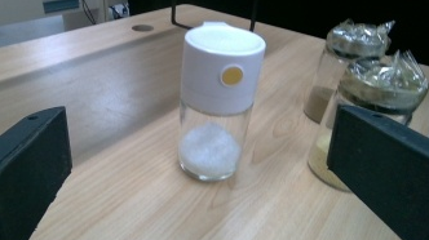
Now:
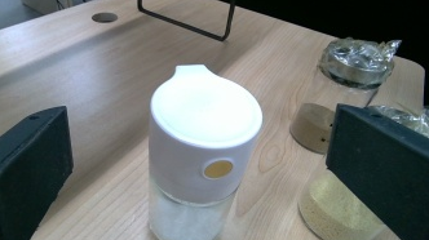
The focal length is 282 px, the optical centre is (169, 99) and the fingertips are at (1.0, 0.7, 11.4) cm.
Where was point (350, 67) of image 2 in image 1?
[350, 42]
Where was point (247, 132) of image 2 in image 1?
[254, 48]
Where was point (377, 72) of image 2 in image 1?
[374, 45]
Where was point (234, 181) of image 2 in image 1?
[246, 94]
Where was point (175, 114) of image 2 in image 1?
[200, 37]
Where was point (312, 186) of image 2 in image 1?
[318, 139]
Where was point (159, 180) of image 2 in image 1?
[187, 94]
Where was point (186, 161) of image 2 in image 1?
[208, 70]
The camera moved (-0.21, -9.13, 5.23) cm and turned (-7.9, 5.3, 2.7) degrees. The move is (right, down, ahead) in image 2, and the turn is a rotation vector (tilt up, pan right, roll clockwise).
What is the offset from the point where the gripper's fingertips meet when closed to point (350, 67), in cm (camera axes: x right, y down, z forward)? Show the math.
In image 1: (350, 42)
Lens distortion: small
With the camera's turn undone = (350, 42) rotated by (7.9, -5.3, -2.7) degrees = (318, -4)
Disparity in y = -4 - 67 = -71 px
Pixels from centre = -4 - 99 = -103 px
Depth = (focal length × move down - pixels from centre × move ahead) / disparity = (282 × (-9.13) - (-103) × 5.23) / (-71) = (-2574.66 - (-538.69)) / (-71) = -2035.97 / (-71) = 28.7 cm
Right of the camera ≈ 18.7 cm
Down from the camera ≈ -3.3 cm
From the fingertips = (right, down, depth) - fingertips = (18.7, -3.3, 28.7) - (1.0, 0.7, 11.4) = (17.7, -4.0, 17.3) cm
Would the fingertips close on that exact spot? no
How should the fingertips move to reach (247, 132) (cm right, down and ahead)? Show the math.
In image 1: (254, 48)
Lens distortion: small
With the camera's turn undone = (254, 48) rotated by (7.9, -5.3, -2.7) degrees = (225, 5)
Disparity in y = 5 - 132 = -127 px
Pixels from centre = 5 - 99 = -94 px
Depth = (focal length × move down - pixels from centre × move ahead) / disparity = (282 × (-9.13) - (-94) × 5.23) / (-127) = (-2574.66 - (-491.62)) / (-127) = -2083.04 / (-127) = 16.4 cm
Right of the camera = (x - centre x) × depth / focal length = (247 - 169) × 16.4 / 282 = 4.5 cm
Down from the camera = (y - centre y) × depth / focal length = (132 - 99) × 16.4 / 282 = 1.9 cm
From the fingertips = (right, down, depth) - fingertips = (4.5, 1.9, 16.4) - (1.0, 0.7, 11.4) = (3.5, 1.2, 5.0) cm
Would the fingertips close on that exact spot? no
